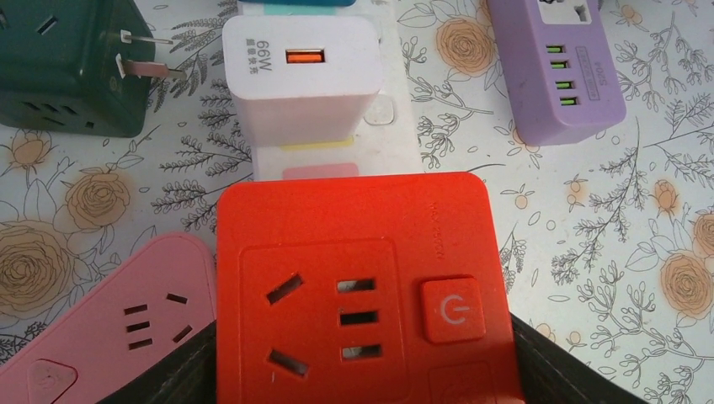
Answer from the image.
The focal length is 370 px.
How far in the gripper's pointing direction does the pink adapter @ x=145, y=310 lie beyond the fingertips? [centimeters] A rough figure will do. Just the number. 3
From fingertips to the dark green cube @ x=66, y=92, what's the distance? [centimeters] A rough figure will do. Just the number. 13
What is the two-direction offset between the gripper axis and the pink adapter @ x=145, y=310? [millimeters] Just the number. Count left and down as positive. [83, 24]
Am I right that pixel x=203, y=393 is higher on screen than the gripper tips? no
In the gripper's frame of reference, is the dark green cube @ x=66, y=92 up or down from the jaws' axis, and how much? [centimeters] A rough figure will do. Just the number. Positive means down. -5
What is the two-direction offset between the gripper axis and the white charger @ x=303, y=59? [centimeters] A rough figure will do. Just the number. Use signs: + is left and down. [2, -6]
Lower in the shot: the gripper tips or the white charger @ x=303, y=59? the gripper tips
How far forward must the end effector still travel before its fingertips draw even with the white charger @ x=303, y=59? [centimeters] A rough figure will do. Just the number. 5
